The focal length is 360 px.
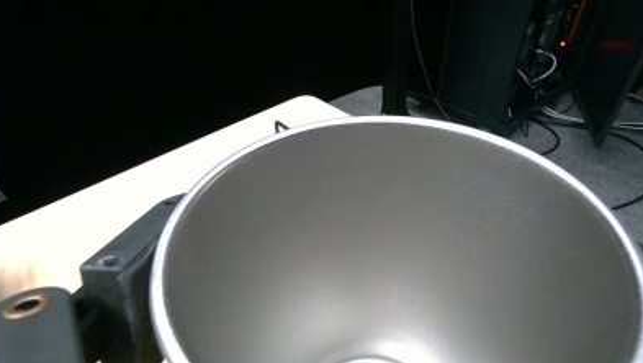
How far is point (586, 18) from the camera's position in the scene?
1.593 meters

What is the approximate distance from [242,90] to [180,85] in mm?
250

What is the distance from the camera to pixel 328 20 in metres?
1.505

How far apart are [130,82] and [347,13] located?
934 millimetres

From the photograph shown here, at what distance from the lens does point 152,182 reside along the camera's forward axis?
1.570 ft

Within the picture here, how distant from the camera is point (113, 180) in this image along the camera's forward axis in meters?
0.488

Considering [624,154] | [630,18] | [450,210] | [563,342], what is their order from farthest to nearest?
[624,154], [630,18], [450,210], [563,342]

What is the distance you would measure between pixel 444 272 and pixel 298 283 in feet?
0.134

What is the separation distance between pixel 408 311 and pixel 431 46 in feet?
5.475

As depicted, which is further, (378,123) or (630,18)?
(630,18)

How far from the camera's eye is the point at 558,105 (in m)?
1.765

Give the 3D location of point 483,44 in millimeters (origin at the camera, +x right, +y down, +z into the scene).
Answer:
(648, -546, 1407)

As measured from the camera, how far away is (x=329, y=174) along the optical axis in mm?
93

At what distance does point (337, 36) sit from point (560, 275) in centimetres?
164.5

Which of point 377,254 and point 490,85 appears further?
point 490,85

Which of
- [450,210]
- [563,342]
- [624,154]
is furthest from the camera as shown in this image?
[624,154]

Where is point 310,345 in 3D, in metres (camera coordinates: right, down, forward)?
(-0.003, 0.050, 0.108)

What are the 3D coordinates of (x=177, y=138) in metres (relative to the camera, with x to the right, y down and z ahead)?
(-0.522, -0.158, 1.296)

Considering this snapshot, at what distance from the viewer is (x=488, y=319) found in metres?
0.092

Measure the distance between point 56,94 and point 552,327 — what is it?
125.6 centimetres

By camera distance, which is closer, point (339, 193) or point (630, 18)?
point (339, 193)

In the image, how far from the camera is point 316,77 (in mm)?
1614

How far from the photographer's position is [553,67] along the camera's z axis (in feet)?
5.371
